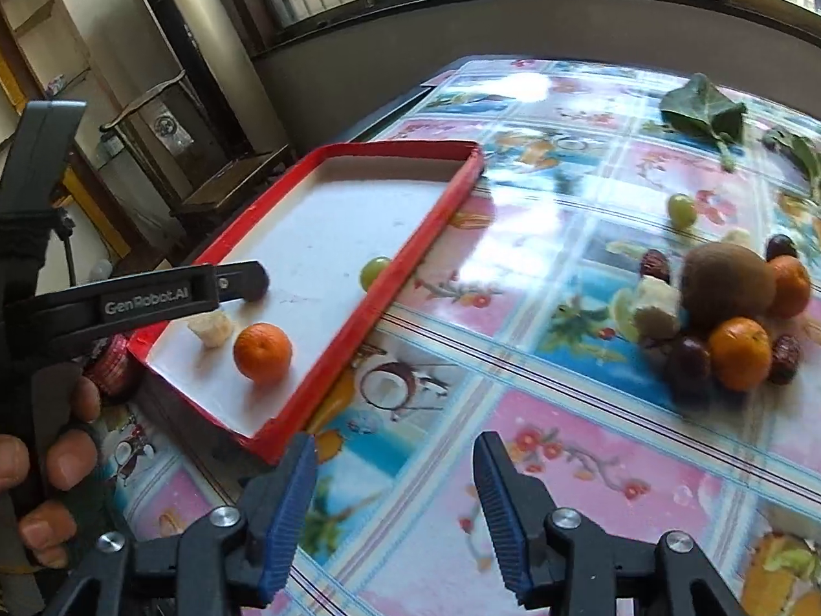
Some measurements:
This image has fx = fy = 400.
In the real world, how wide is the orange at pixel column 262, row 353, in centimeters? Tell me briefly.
In reality, the orange at pixel column 262, row 353 is 3.5 cm wide.
